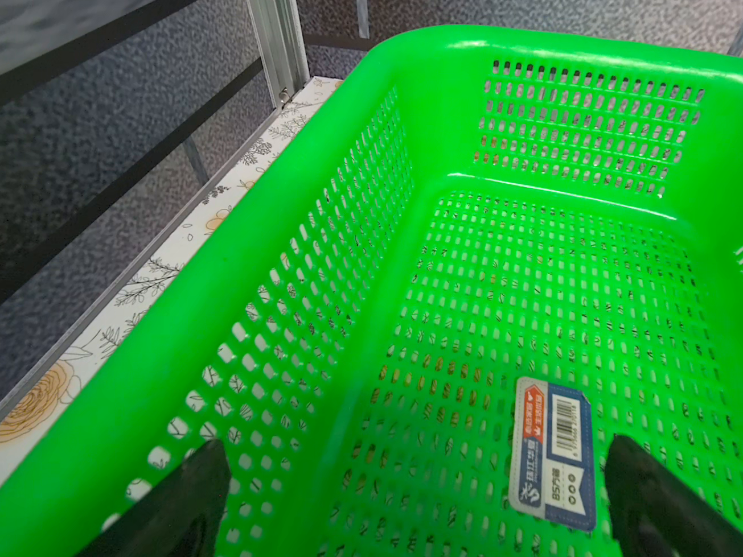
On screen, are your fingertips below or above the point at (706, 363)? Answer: below
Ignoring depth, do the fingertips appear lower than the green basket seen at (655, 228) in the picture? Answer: yes
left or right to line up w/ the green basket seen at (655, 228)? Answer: right
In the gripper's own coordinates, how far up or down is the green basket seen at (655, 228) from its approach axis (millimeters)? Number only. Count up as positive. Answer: -24
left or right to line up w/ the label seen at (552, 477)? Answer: right
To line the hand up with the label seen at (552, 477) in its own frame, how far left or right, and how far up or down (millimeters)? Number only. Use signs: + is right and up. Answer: 60, -72
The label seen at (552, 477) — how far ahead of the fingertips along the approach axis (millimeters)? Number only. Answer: 41
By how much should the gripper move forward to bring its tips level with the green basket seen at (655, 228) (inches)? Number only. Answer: 6.7
